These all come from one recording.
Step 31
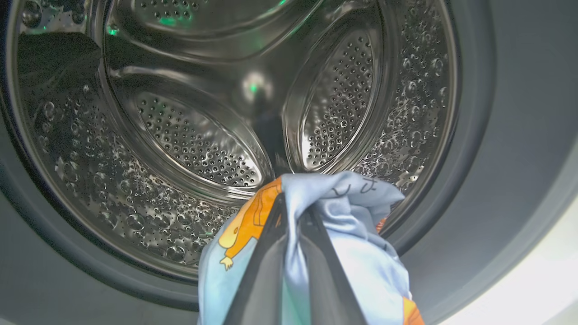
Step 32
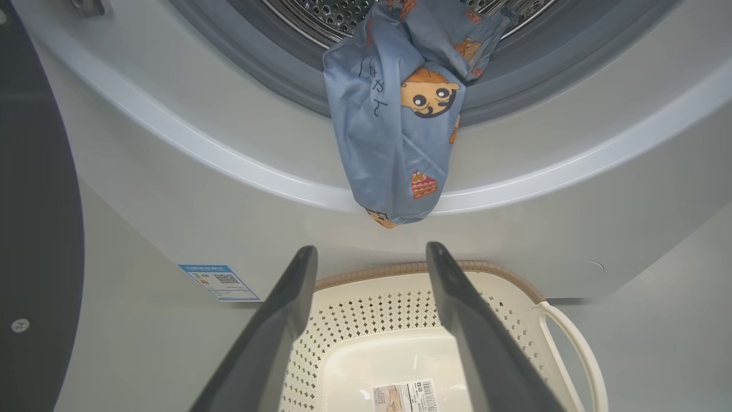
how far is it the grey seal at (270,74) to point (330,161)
Around 0.078 meters.
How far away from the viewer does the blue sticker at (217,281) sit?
I'd say 0.388 meters.
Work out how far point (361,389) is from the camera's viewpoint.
0.347 meters.
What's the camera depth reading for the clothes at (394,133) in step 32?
0.188 meters from the camera.
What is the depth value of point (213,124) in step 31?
Point (213,124) in step 31 sits about 0.408 meters away.
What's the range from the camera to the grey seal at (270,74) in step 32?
0.193 meters from the camera.
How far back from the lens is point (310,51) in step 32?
Somewhere near 0.183 meters.
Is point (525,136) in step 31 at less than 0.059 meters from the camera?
no
